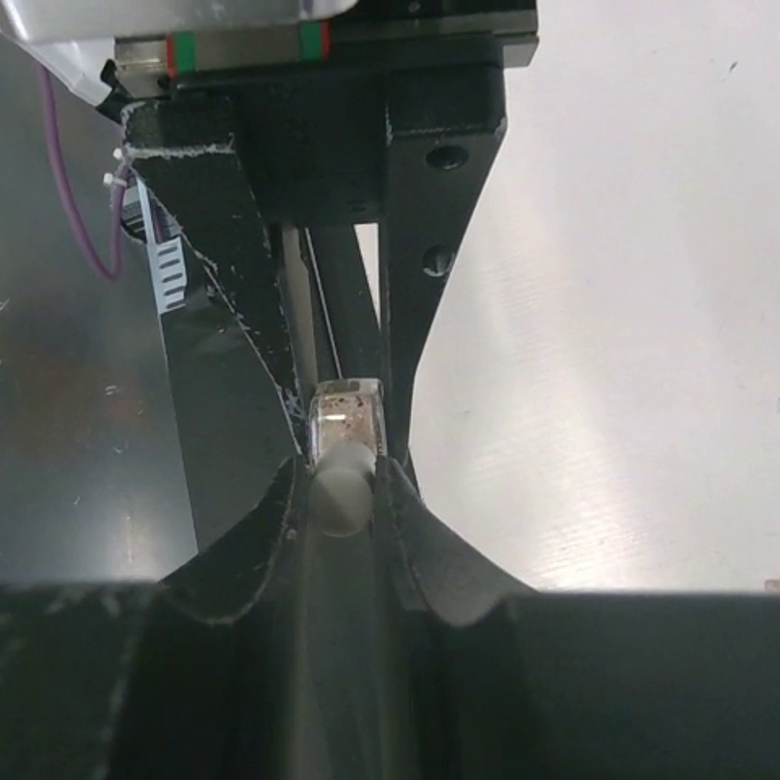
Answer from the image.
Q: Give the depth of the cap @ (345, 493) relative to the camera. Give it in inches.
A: 5.7 inches
